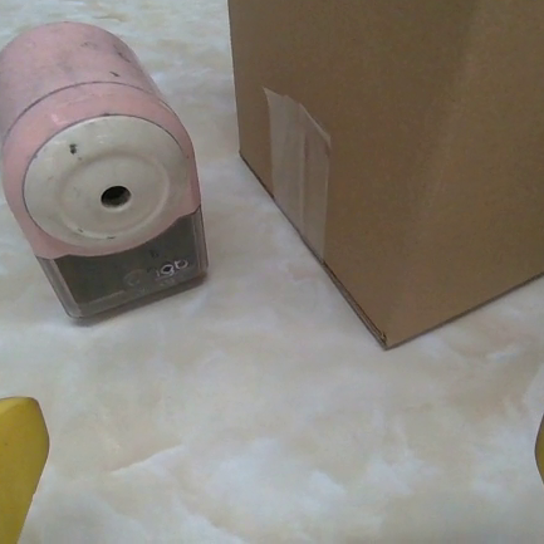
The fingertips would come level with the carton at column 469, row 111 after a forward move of 0.05 m.
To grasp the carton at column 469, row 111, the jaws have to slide right.
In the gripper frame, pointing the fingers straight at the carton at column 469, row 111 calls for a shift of 0.04 m to the right and 0.05 m up.
